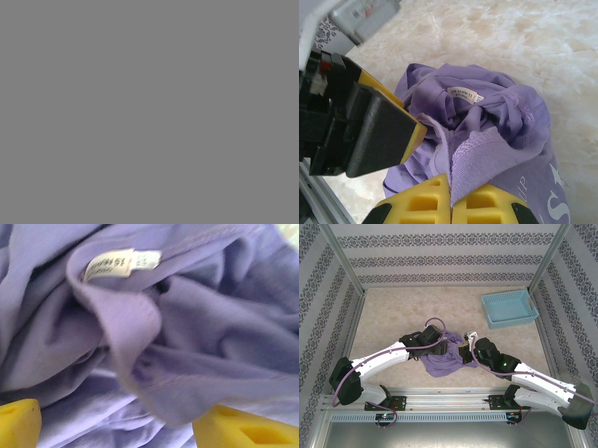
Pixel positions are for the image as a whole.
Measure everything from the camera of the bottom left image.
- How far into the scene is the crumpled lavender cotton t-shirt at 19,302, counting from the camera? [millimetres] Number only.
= 108
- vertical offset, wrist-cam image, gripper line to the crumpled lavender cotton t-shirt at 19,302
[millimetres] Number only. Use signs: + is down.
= -35
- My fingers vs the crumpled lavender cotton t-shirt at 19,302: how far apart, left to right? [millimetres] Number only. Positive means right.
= -46
